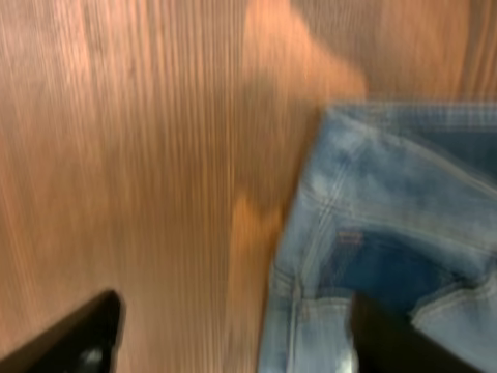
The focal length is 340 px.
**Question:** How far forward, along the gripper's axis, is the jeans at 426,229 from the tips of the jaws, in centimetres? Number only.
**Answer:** 6.7

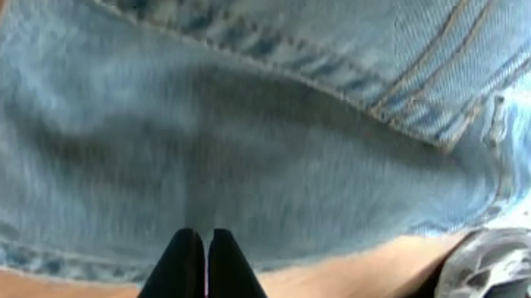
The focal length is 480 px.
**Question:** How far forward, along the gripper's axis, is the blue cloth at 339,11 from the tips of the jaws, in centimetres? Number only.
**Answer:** 3.9

